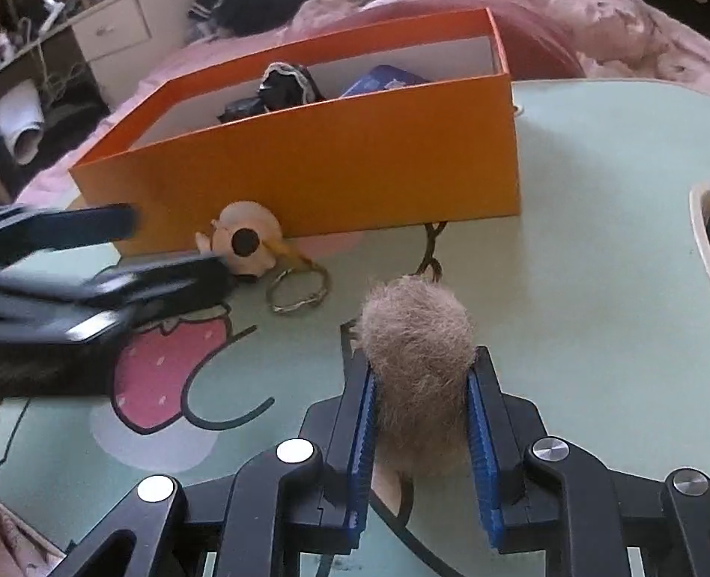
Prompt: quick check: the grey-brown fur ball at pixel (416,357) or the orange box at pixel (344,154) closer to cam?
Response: The grey-brown fur ball.

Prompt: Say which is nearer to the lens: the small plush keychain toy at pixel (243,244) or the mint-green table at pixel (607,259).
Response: The mint-green table sits closer.

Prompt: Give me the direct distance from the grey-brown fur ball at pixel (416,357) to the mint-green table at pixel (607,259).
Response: ~4 inches

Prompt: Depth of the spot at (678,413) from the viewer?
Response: I'd estimate 4 inches.

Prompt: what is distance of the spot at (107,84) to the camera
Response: Close to 55 inches.

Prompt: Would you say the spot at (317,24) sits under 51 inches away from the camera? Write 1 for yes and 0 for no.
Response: 1

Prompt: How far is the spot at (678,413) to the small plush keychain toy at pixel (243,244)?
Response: approx 7 inches

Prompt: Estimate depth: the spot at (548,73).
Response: Maybe 12 inches.

